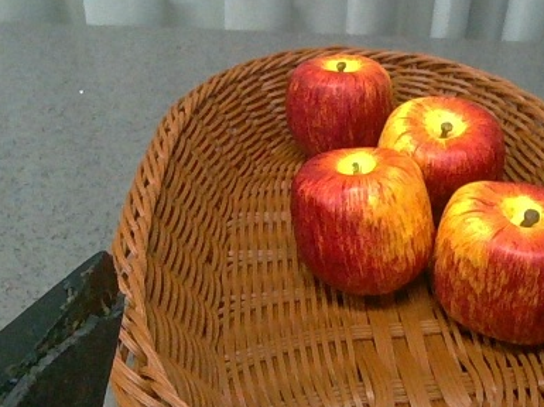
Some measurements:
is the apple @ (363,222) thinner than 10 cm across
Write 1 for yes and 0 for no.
1
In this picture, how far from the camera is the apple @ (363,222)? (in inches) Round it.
10 in, roughly.
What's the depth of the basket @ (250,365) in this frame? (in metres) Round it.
Its depth is about 0.24 m.
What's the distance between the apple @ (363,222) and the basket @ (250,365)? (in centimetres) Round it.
About 8 cm.
